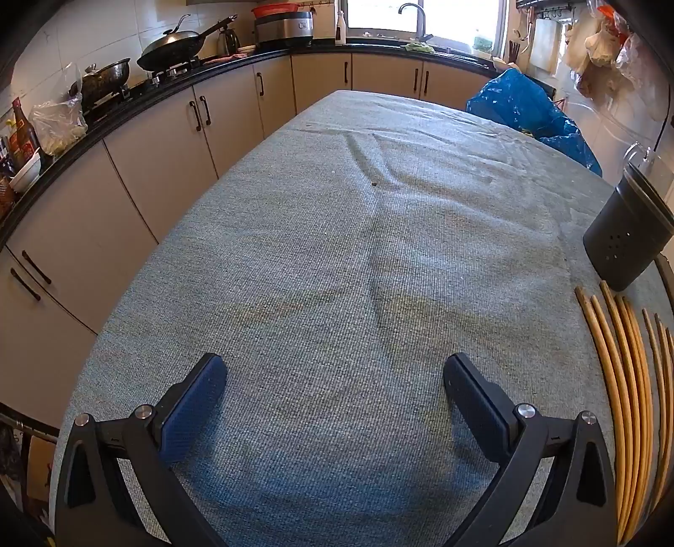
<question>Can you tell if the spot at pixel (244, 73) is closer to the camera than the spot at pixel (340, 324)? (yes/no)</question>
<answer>No.</answer>
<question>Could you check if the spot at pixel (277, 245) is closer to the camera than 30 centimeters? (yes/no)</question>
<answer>Yes.</answer>
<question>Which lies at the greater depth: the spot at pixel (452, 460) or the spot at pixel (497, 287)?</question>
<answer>It would be the spot at pixel (497, 287).</answer>
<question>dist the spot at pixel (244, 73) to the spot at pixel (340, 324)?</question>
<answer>Around 120.8 centimeters.</answer>
